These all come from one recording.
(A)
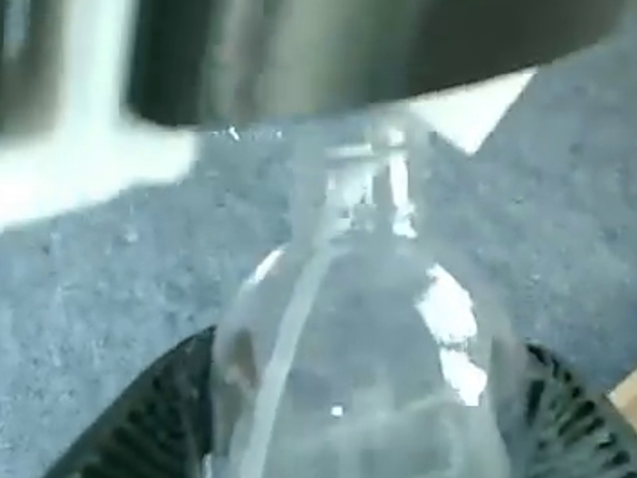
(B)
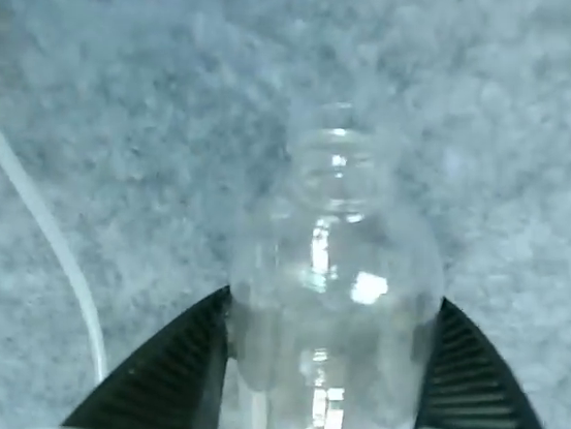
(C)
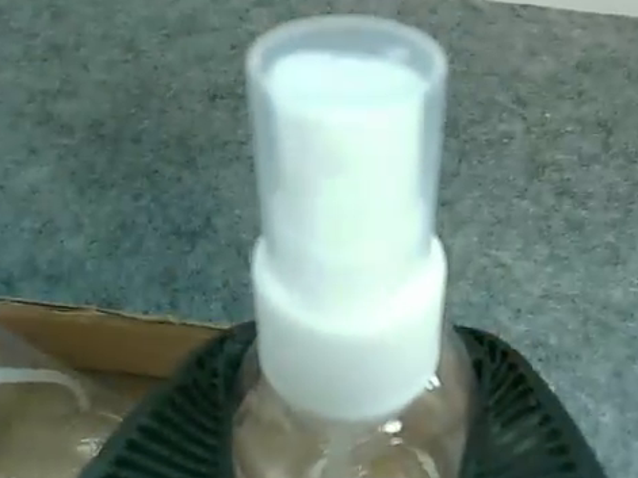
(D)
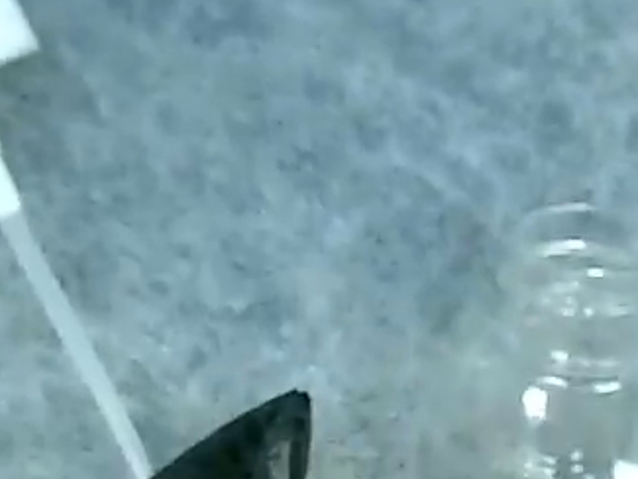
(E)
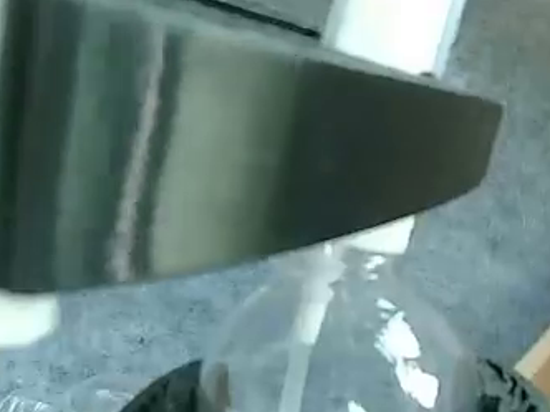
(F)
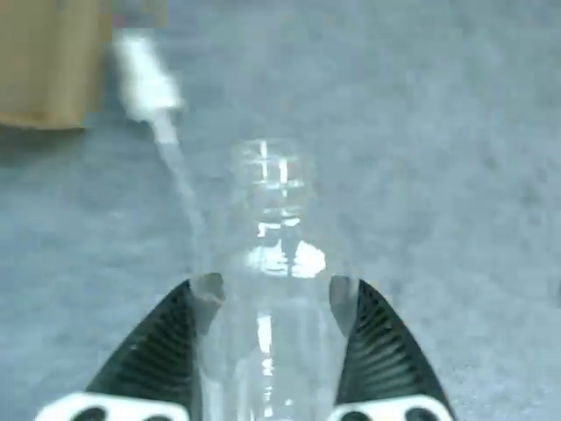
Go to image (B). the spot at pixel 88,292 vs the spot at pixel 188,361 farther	the spot at pixel 88,292
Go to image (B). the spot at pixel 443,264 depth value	4.3 inches
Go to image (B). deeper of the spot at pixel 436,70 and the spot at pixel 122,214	the spot at pixel 122,214
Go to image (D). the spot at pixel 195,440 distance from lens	5.7 inches
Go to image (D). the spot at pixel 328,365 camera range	5.3 inches
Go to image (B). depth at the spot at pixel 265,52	3.7 inches
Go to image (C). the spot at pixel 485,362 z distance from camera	4.2 inches
